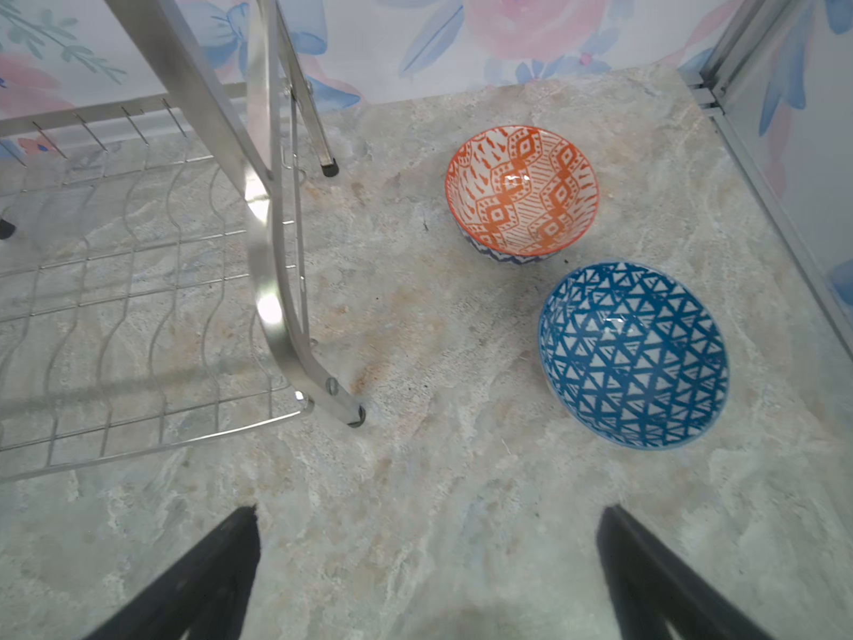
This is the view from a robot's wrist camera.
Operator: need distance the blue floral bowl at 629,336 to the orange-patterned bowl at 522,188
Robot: 14.9 cm.
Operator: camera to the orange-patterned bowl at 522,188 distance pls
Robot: 32.4 cm.
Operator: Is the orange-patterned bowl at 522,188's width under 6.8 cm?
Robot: No.
